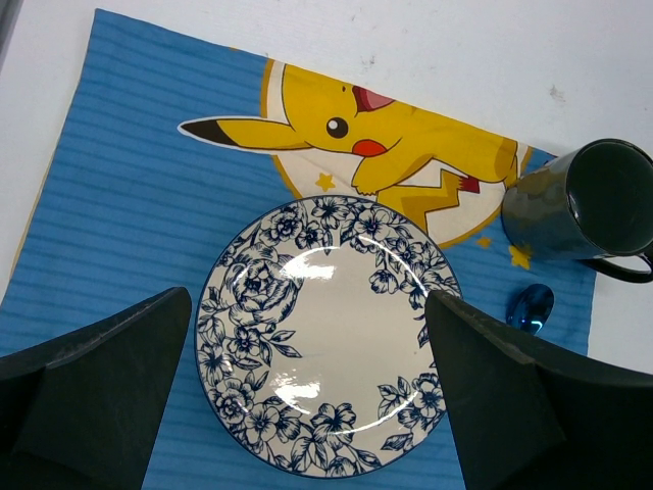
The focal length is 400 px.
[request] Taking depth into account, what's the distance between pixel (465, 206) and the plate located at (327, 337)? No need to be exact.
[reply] 17 centimetres.
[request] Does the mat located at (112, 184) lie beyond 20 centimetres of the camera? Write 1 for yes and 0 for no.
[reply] 1
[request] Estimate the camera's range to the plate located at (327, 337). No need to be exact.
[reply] 32 centimetres.
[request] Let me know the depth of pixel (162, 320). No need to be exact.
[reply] 13 centimetres.
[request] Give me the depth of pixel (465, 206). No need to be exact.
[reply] 36 centimetres.
